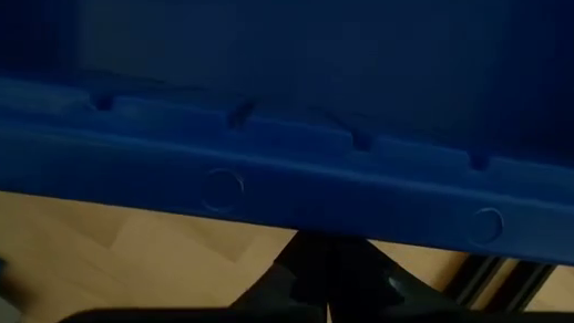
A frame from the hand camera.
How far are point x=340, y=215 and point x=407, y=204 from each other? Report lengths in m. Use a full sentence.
The Euclidean distance from point x=340, y=215 to point x=407, y=204 measures 0.016 m.
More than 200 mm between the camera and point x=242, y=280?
Yes
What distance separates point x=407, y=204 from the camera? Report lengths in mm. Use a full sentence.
Relative to the camera, point x=407, y=204 sits at a depth of 86 mm.
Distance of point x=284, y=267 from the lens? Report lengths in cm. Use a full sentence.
In camera coordinates, point x=284, y=267 has a depth of 7.1 cm.
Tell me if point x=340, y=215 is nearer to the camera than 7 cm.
No
